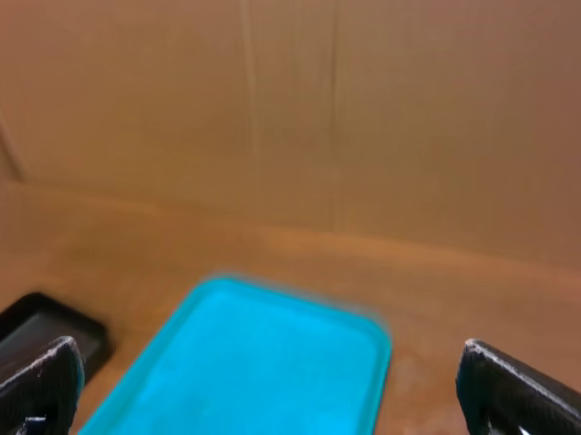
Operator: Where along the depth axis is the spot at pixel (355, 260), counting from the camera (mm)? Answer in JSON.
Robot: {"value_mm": 667}
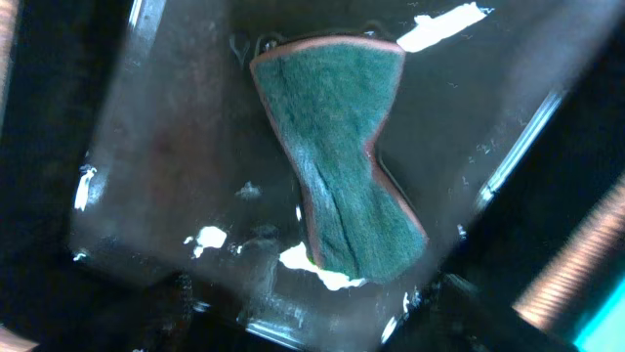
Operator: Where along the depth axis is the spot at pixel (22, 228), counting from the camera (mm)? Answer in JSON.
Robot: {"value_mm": 125}
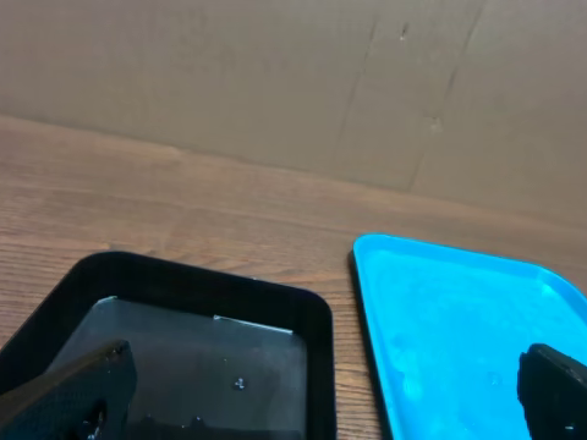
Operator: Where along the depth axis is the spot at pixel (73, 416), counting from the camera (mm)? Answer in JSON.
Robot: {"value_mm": 79}
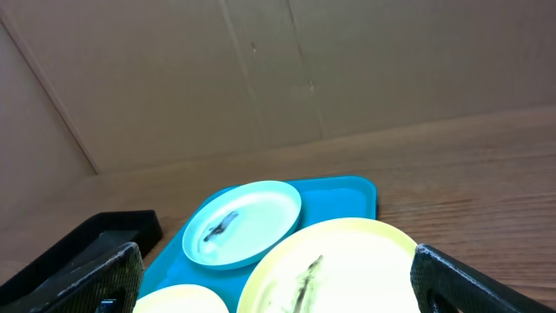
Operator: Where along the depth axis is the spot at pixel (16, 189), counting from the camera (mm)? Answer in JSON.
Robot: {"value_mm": 837}
